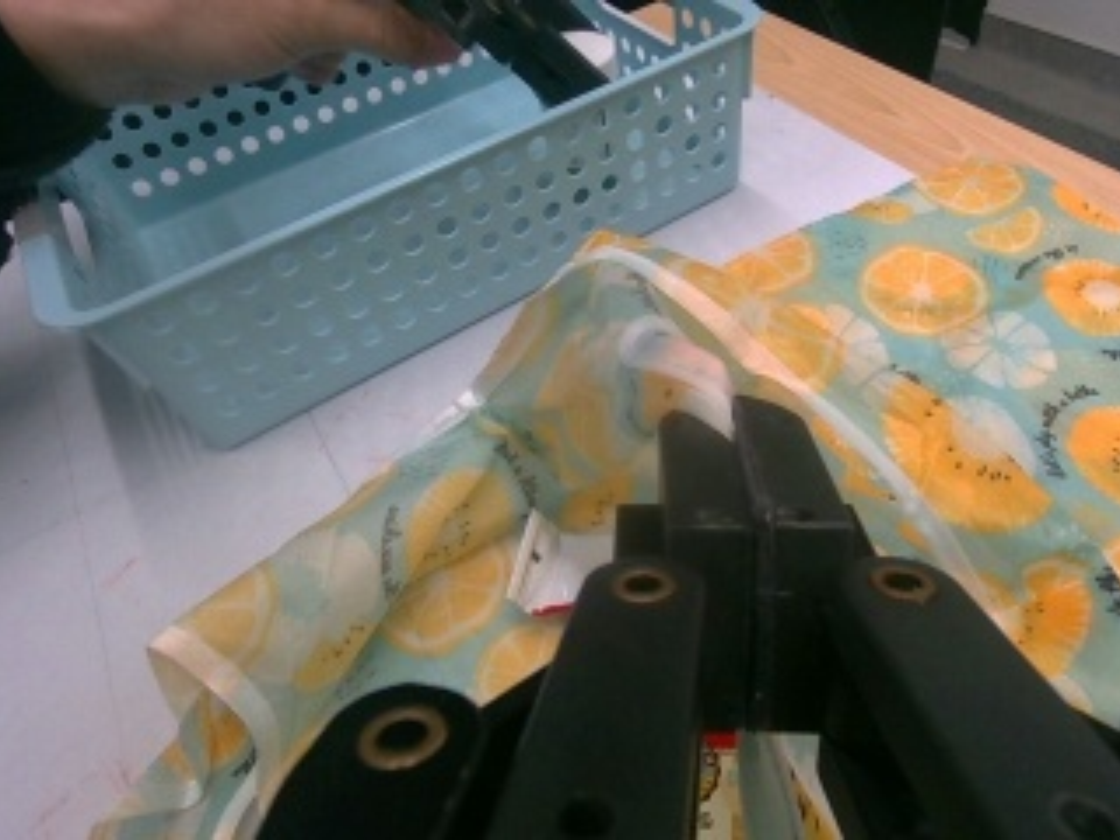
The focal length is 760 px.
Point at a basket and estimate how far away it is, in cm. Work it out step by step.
Position in the image: (351, 246)
Edge pixels: (35, 312), (739, 142)
Span in the image = sqrt((739 - 35)^2 + (312 - 142)^2) = 724 px
Real span: about 28.1 cm
Depth = focal length * real span / span in the image = 760 * 28.1 / 724 = 29.5 cm
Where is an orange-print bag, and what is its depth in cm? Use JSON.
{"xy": [1037, 351], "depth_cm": 28.9}
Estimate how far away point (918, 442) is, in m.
0.269
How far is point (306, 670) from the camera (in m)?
0.210
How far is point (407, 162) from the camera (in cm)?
42.7
